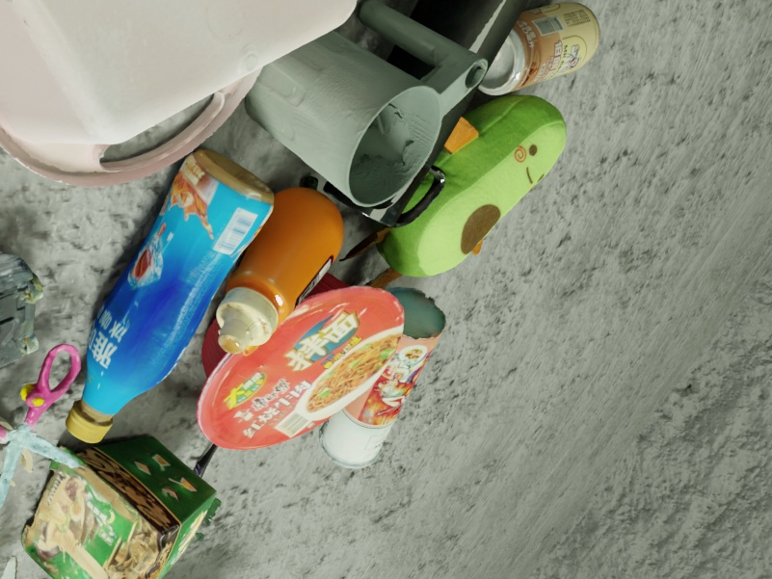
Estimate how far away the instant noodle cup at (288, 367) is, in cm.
73.8
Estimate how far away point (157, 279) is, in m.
0.570
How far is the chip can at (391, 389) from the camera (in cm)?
90.2
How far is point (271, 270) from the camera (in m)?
0.594
